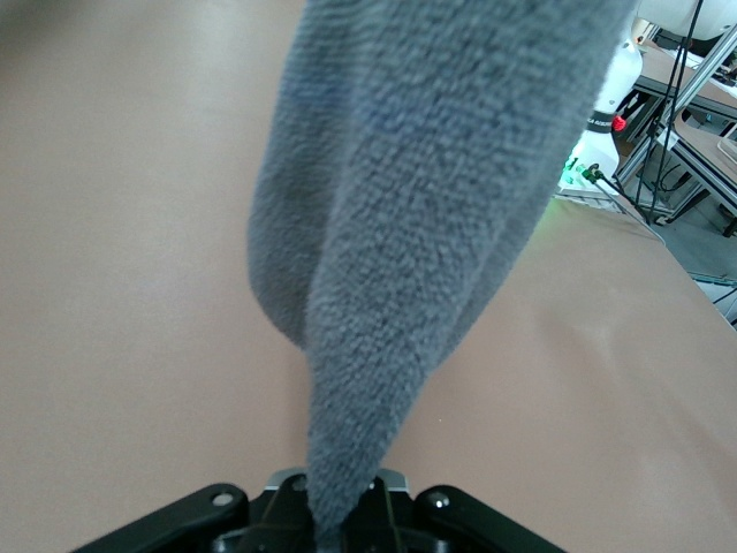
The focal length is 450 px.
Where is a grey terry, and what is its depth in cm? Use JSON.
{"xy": [393, 287], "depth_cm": 9.7}
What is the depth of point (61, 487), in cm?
29.1
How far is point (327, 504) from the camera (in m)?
0.109
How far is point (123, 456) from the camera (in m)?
0.314
